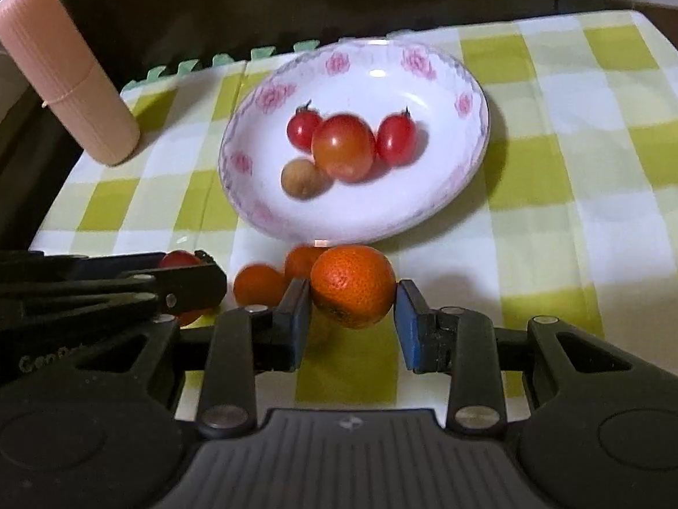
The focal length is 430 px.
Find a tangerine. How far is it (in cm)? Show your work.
Position in the image: (300, 253)
Opposite edges: (290, 280), (310, 245)
Size in the image = √((310 − 290)² + (280 − 245)²) = 40 px
True size ≈ 2.3 cm
Distance from the camera = focal length × true size / size in the image = 430 × 2.3 / 40 = 24.7 cm
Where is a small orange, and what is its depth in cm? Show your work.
Position in the image: (354, 282)
Opposite edges: (353, 245), (353, 328)
Size in the image = 328 − 245 = 83 px
True size ≈ 2.7 cm
Distance from the camera = focal length × true size / size in the image = 430 × 2.7 / 83 = 14.0 cm
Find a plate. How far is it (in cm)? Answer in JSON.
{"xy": [373, 79], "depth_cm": 32.7}
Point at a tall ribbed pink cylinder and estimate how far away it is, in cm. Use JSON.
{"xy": [34, 27], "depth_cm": 23.6}
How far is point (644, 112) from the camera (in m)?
0.25
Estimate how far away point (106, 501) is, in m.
0.04
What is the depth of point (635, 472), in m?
0.04
